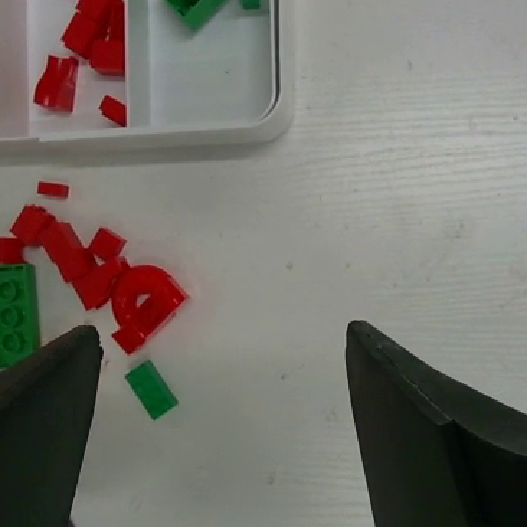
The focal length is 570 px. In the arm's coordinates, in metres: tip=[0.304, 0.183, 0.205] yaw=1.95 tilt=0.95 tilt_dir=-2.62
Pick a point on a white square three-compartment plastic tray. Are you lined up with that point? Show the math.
White square three-compartment plastic tray: pixel (277, 71)
Spot straight below the gripper: (296, 313)
Error right in the image ≈ -0.001 m
Error up in the image ≈ 0.123 m
Image right, in the arm's axes = (cos(yaw), sin(yaw)) = (cos(1.95), sin(1.95)) = (-0.370, 0.929)
Image up, in the arm's axes = (-sin(yaw), cos(yaw)) = (-0.929, -0.370)
Move = error right × image right + error up × image up = -0.001 × (-0.370, 0.929) + 0.123 × (-0.929, -0.370) = (-0.114, -0.046) m
Goal = tip + move = (0.304, 0.183) + (-0.114, -0.046) = (0.190, 0.137) m
Distance to move = √((-0.114)² + (-0.046)²) = 0.123 m
Lined up (within 0.02 m)? 0.123 ≥ 0.02, so no
